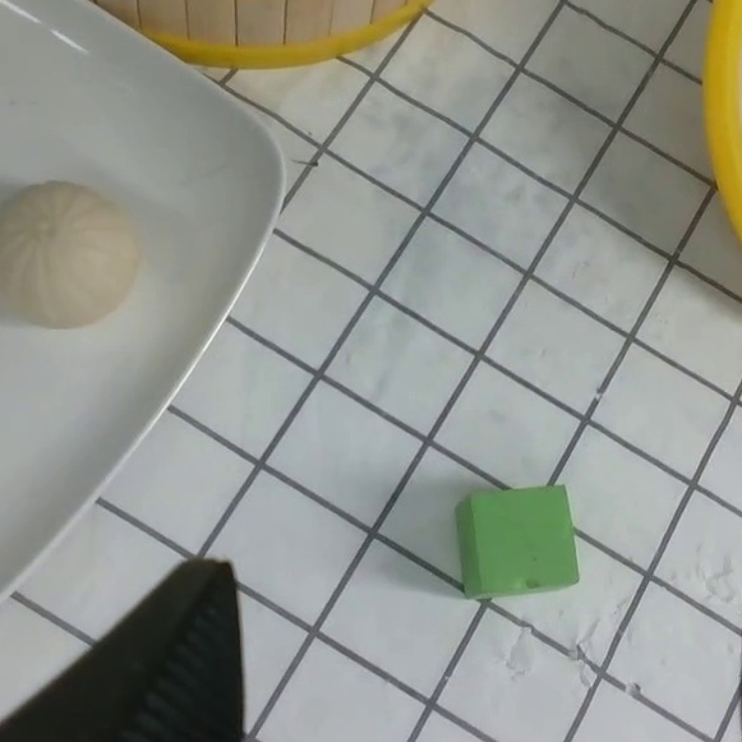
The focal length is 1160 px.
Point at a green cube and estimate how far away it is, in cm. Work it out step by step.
Position in the image: (516, 535)
Endpoints: (460, 547), (573, 535)
Span in pixels = sqrt((573 - 460)^2 + (547 - 535)^2) = 114 px
Real span ≈ 3.9 cm
Distance from the camera = focal length * real span / span in pixels = 1160 * 3.9 / 114 = 39.7 cm
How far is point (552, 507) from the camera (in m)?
0.395
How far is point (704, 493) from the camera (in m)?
0.445
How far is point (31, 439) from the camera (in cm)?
40.8
